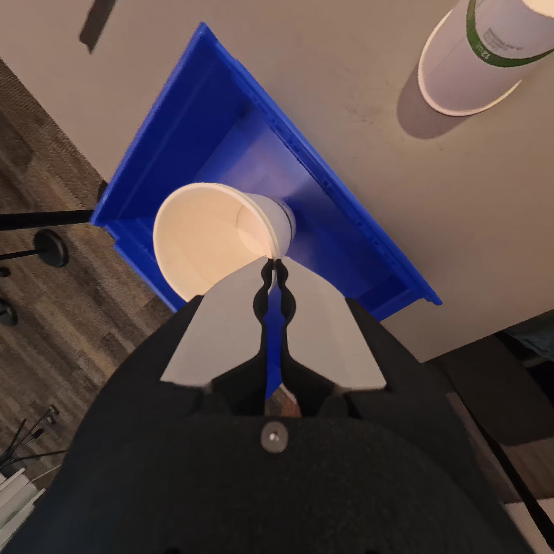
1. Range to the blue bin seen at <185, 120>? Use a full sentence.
Along the camera's viewing axis, the blue bin seen at <185, 120> is 22.3 cm out.
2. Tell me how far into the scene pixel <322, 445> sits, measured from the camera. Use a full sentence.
The estimated depth of pixel <322, 445> from the camera is 4.8 cm.
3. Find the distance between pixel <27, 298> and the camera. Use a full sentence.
The camera sees pixel <27, 298> at a depth of 170.8 cm.
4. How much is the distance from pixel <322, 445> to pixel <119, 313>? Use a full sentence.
The actual distance between pixel <322, 445> and pixel <119, 313> is close to 181.1 cm.
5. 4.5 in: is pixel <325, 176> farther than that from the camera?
yep
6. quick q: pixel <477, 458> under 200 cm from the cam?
yep
